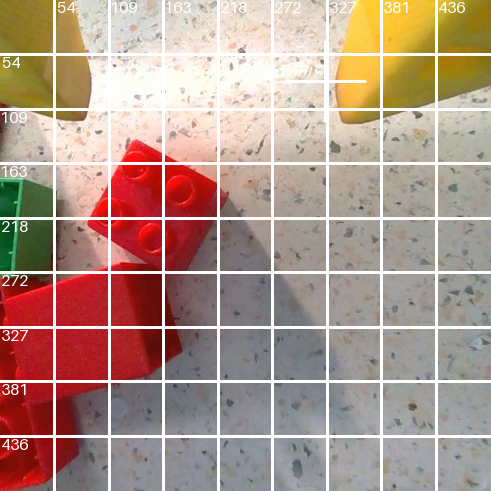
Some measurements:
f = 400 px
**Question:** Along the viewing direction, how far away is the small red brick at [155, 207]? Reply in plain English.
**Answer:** I'd estimate 12.2 cm.

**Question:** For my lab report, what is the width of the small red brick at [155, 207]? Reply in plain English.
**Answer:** That'd be about 3.5 cm.

